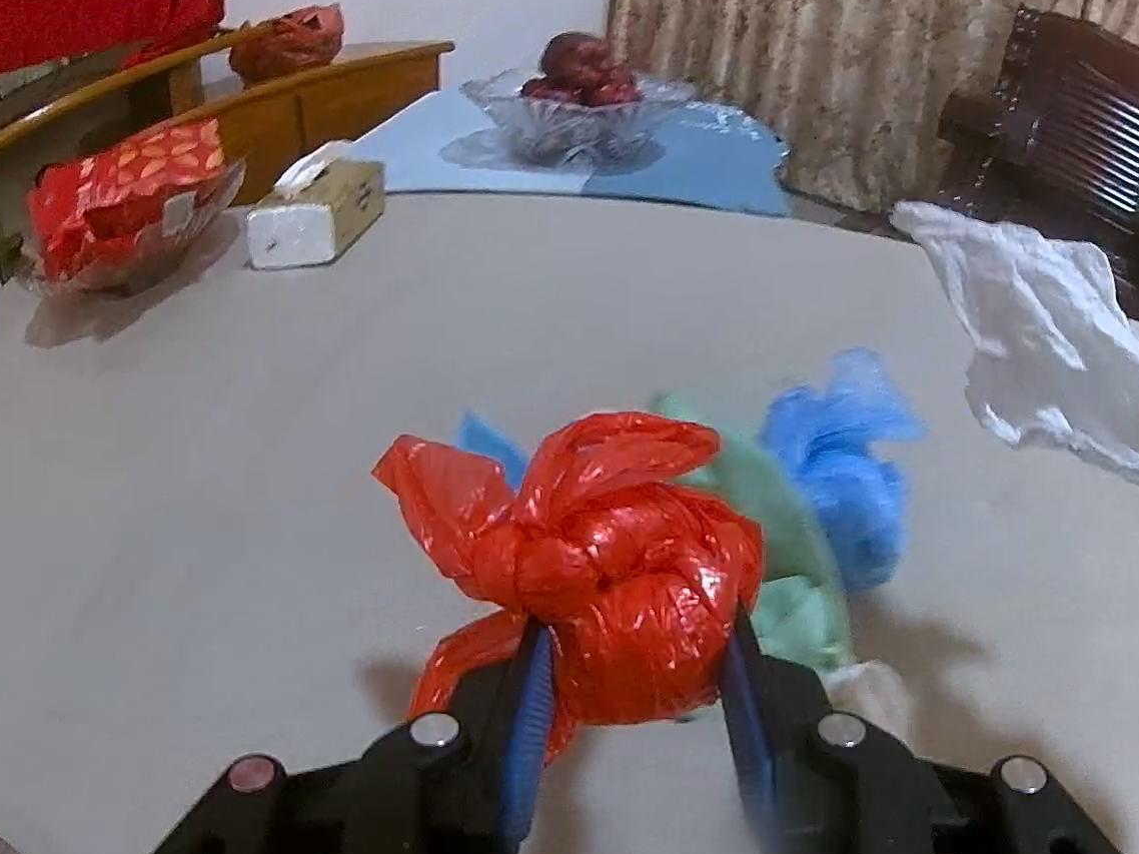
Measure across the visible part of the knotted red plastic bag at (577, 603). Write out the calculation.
Actual size ≈ 5.6 cm
Endpoints: (559, 431), (591, 723)
Apparent size = √((591 − 559)² + (723 − 431)²) = 294 px
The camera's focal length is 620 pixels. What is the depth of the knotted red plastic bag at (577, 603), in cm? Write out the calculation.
Depth = focal length × actual size / apparent size = 620 × 5.6 / 294 = 11.8 cm
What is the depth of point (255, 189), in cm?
95.9
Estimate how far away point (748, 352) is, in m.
0.383
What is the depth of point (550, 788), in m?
0.188
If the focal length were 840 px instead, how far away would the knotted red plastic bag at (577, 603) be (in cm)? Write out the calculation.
Depth = focal length × actual size / apparent size = 840 × 5.6 / 294 = 16.0 cm
